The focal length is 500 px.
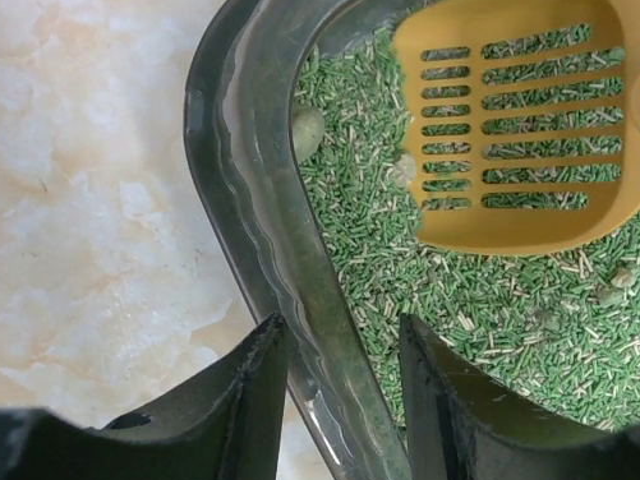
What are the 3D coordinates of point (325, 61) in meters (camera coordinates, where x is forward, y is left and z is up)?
(0.230, -0.003, 0.081)

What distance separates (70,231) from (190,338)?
74 millimetres

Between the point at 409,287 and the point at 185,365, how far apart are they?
0.12 metres

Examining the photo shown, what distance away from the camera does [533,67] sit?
22.7cm

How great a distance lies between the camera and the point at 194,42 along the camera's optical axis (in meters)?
0.23

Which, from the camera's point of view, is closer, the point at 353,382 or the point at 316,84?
the point at 353,382

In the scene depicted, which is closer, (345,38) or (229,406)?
(229,406)

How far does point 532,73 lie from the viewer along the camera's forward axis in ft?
0.75

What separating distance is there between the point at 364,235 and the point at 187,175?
87 mm

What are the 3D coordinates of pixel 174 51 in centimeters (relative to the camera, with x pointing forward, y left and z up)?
(23.1, 6.5, 8.5)

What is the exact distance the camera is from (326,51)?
22.9 centimetres

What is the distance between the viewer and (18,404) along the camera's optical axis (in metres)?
0.24

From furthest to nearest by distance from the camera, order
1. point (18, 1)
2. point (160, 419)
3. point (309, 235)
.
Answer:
point (18, 1) → point (309, 235) → point (160, 419)

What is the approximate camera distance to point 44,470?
0.04m

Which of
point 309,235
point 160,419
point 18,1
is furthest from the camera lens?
point 18,1

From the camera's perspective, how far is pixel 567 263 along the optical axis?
0.684 ft

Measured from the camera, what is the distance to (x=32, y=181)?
232 millimetres

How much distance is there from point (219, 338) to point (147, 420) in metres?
0.17

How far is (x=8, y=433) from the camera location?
0.03 meters

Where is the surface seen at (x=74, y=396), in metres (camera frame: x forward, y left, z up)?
(0.242, 0.119, -0.076)

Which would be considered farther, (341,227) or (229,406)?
(341,227)

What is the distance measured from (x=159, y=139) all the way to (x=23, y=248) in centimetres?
8.0

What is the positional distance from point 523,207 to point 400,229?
0.06m
